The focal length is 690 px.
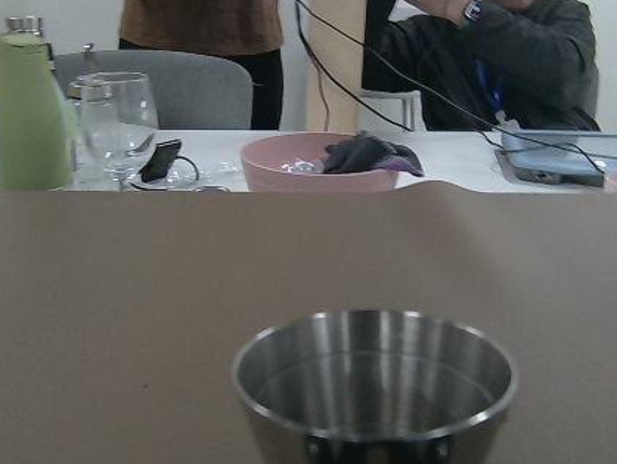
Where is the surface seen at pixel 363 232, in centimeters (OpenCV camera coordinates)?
(4.5, 0.1, 56.1)

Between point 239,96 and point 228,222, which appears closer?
point 228,222

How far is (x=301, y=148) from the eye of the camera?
0.888 meters

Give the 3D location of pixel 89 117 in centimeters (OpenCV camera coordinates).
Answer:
(-22.1, -11.6, 69.6)

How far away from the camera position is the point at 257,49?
62.02 inches

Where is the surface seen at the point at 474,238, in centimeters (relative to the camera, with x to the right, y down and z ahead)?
(13.3, 0.5, 55.0)

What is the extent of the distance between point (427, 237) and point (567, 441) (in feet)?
0.823

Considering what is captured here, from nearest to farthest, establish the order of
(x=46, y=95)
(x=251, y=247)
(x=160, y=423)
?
(x=160, y=423) < (x=251, y=247) < (x=46, y=95)

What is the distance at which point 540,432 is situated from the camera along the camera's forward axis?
0.327m

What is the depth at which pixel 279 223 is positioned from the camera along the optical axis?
576 mm

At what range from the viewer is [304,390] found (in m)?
0.134

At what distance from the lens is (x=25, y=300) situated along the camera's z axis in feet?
1.452

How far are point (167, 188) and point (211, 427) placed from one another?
68.6cm

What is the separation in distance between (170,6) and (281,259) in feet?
3.886

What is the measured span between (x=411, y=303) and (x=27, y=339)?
0.772 feet

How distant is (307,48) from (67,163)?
0.590 m

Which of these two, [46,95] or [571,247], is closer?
[571,247]

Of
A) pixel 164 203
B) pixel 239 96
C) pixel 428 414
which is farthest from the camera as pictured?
pixel 239 96

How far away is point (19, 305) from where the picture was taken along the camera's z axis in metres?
0.438

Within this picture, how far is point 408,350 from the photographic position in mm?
137

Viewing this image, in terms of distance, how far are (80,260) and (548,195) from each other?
426 mm

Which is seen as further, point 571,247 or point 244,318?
point 571,247

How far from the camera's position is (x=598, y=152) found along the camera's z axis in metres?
1.100
